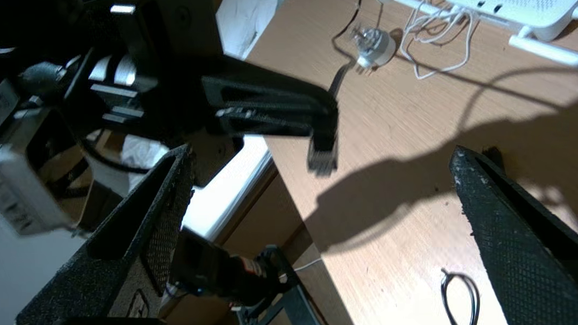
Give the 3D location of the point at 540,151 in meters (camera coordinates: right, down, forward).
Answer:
(0.275, -0.012, 0.374)

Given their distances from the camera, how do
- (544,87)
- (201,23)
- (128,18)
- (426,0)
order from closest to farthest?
(128,18) → (201,23) → (544,87) → (426,0)

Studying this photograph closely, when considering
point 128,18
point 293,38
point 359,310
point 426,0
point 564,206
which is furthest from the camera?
point 293,38

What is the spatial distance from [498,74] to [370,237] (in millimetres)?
280

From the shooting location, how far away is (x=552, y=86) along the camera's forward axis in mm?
386

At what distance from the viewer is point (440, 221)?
1.437 ft

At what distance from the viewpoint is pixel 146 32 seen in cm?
15.7

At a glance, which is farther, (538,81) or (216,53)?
(538,81)

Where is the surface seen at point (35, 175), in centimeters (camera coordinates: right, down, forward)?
(-10.5, 0.5, 14.4)

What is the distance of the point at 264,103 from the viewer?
0.531ft

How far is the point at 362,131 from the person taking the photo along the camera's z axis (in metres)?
0.614

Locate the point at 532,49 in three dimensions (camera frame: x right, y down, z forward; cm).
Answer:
(29.6, -13.8, 41.6)

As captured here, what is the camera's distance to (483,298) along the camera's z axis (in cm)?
36.7

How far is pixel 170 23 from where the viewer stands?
0.534ft

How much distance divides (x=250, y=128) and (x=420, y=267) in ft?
1.153

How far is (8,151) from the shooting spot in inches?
5.38

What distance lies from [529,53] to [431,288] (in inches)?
12.29

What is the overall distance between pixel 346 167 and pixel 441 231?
21.5 cm

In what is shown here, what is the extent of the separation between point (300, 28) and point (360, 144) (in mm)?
491

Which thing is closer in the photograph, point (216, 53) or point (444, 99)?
point (216, 53)

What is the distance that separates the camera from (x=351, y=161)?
0.606 metres

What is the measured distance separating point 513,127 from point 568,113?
5.4 cm

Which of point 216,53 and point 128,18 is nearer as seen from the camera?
point 128,18
